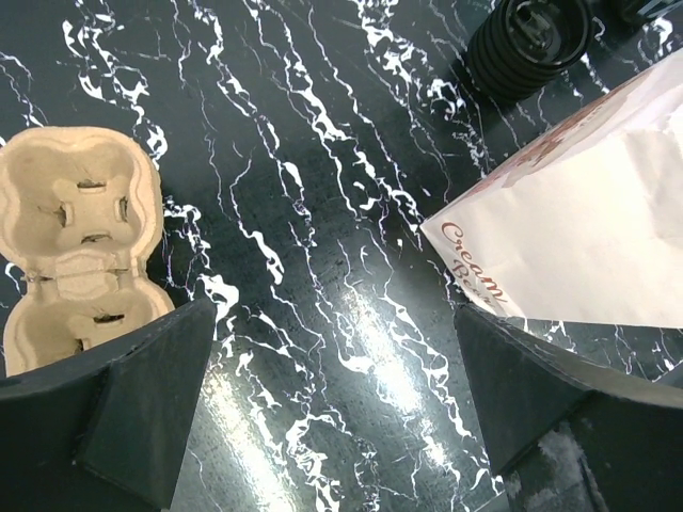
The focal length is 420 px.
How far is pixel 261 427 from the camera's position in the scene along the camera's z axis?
0.36m

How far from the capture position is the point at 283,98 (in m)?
0.40

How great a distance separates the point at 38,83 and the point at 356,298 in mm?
341

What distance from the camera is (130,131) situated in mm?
373

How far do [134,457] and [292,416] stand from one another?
0.958ft

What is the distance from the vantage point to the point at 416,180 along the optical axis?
0.42 meters

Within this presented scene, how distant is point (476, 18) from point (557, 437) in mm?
493

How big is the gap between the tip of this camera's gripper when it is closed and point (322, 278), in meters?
0.24

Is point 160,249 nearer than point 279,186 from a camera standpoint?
Yes

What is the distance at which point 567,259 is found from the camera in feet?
0.86

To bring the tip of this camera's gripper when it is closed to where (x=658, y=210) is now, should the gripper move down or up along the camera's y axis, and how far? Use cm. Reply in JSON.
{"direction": "up", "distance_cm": 4.2}

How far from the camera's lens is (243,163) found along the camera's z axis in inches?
15.27

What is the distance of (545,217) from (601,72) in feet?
1.13

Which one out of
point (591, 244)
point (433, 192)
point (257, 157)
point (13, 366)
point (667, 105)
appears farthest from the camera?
point (433, 192)

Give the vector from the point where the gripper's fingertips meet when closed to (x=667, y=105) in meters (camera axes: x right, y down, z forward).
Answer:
(0.143, -0.086, 0.029)

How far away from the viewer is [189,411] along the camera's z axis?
4.93 inches

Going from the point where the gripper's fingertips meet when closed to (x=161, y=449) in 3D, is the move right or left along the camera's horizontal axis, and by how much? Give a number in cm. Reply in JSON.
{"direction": "left", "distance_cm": 4.4}

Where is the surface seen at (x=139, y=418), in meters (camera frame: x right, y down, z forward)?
(-0.046, 0.036, 0.092)

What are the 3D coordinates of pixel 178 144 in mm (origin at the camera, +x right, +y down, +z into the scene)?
(-150, -106, 379)

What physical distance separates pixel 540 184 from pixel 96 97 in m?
0.38

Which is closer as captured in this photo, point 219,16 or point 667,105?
point 667,105

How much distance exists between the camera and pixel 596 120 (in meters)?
0.24

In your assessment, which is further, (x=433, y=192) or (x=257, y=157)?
(x=433, y=192)

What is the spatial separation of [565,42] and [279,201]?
0.31m

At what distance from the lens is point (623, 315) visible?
0.820 feet

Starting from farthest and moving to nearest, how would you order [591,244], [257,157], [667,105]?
[257,157] > [591,244] > [667,105]

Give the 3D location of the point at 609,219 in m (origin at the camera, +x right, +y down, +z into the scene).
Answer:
(0.141, -0.021, 0.217)
